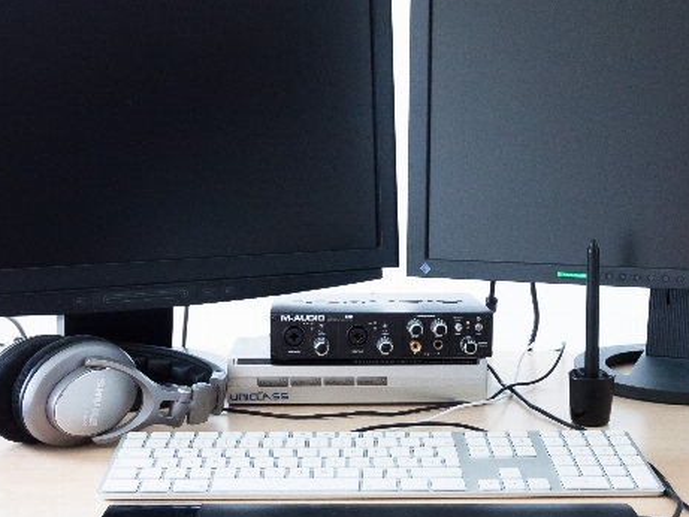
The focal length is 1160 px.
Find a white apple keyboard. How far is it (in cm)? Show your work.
Pixel: (377, 465)
Opposite edges: (108, 469), (646, 465)
Size in the image = sqrt((646 - 108)^2 + (469 - 465)^2) = 538 px
Physical size ≈ 42.8 cm
Depth = focal length * physical size / size in the image = 1160 * 42.8 / 538 = 92.3 cm
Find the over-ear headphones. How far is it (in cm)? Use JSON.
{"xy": [94, 389], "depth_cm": 99.5}
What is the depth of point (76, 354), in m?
1.00
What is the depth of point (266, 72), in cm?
115.1
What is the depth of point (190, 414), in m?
1.06
